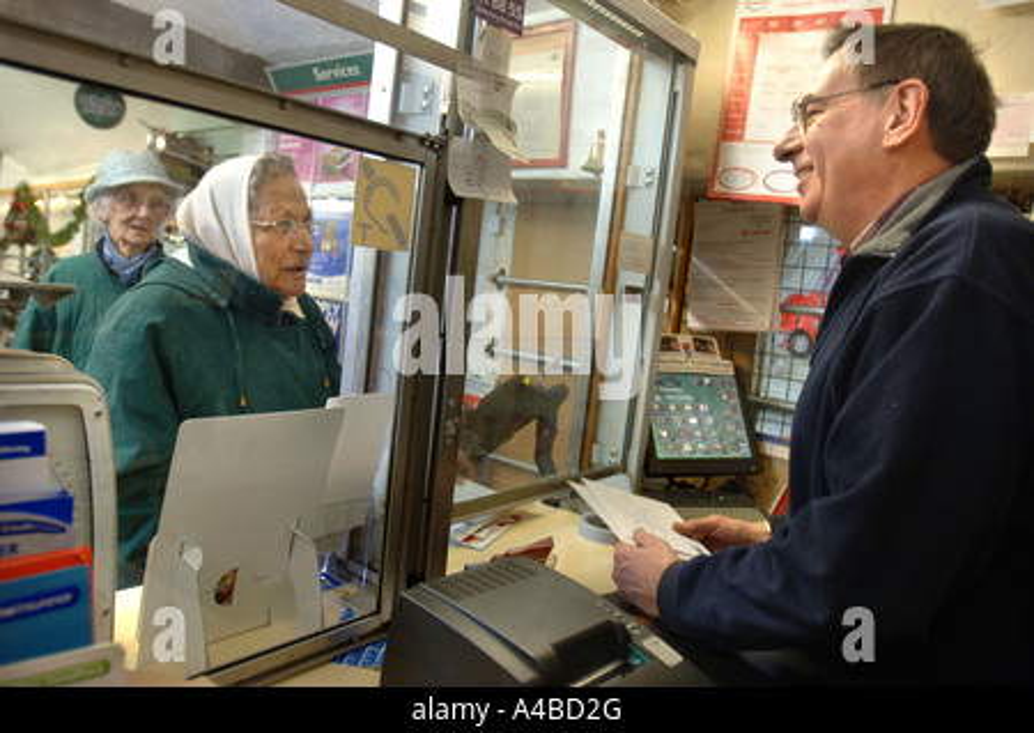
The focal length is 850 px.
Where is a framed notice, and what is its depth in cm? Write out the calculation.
Location: (543, 93)
Endpoints: (541, 166), (545, 26)
Apparent size = √((545 - 541)² + (166 - 26)²) = 140 px
Real size ≈ 33.1 cm
Depth = focal length × real size / apparent size = 850 × 33.1 / 140 = 201.0 cm
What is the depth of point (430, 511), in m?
1.44
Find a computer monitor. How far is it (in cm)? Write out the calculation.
Location: (699, 421)
Endpoints: (676, 341), (715, 474)
Apparent size = √((715 - 676)² + (474 - 341)²) = 139 px
Real size ≈ 37.0 cm
Depth = focal length × real size / apparent size = 850 × 37.0 / 139 = 226.3 cm
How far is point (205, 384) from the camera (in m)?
1.25
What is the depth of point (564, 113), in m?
2.07
